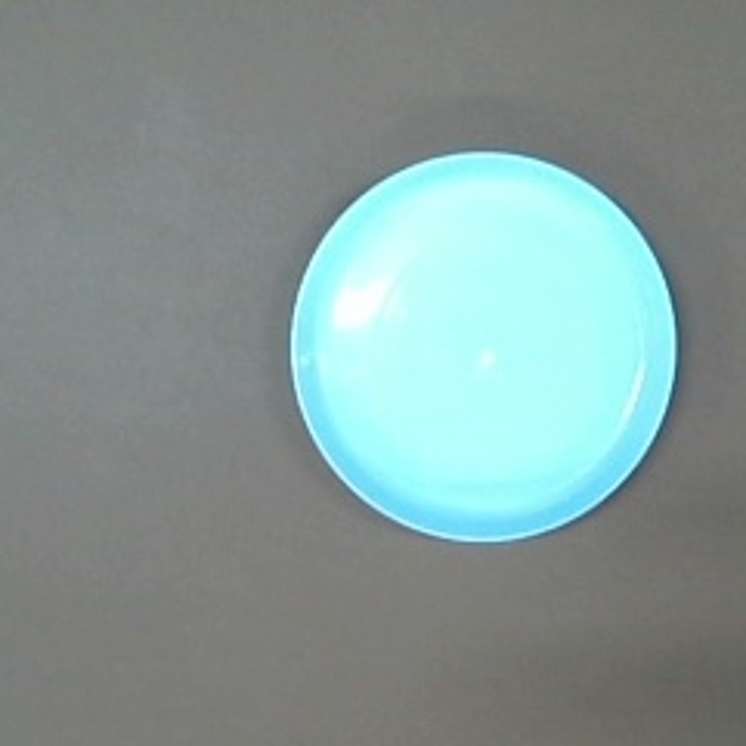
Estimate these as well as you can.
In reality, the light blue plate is 18.6 centimetres wide.
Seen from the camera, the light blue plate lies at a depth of 59.0 centimetres.
